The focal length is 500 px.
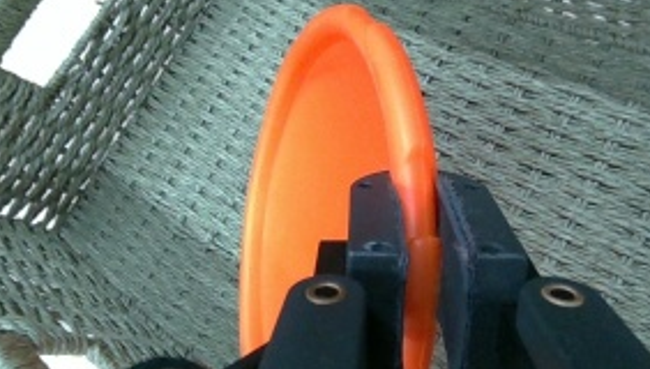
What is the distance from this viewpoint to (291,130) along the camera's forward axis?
0.23m

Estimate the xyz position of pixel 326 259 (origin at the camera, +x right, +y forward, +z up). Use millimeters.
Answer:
(0, 89, -13)

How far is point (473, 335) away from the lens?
0.245 feet

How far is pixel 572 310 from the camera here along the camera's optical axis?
0.208 feet

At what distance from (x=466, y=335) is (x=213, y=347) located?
9.21 inches

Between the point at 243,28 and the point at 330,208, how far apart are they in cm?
19.4

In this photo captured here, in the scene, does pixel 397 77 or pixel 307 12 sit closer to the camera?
pixel 397 77

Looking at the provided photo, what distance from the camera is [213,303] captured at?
29.2 centimetres

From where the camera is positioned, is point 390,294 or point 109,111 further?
point 109,111

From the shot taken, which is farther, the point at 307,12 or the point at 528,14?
the point at 307,12

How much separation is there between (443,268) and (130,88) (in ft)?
1.03

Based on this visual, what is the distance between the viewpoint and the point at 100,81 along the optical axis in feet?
1.09

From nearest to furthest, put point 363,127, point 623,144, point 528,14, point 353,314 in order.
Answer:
point 353,314 < point 363,127 < point 623,144 < point 528,14

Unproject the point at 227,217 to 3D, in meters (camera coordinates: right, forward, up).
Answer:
(-0.058, 0.307, -0.020)

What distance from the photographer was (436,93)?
0.892ft

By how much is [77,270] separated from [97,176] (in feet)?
0.24

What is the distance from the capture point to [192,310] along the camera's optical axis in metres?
0.30

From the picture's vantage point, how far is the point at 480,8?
0.903 feet

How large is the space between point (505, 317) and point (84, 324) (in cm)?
23.6

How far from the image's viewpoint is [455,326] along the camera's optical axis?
3.15 inches

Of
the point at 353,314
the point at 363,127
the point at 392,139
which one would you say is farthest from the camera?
the point at 363,127

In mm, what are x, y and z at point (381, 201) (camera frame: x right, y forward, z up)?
(11, 93, -3)

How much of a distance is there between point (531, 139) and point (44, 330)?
23.7 cm
